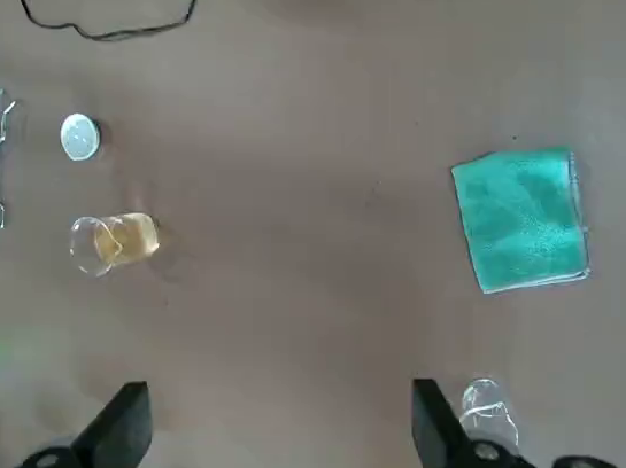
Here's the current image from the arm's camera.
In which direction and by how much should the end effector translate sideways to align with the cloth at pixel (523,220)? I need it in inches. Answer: right: 9.1
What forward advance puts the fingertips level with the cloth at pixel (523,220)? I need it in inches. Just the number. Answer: 12.4
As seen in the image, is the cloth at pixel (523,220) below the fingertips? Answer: no
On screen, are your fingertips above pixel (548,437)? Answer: yes
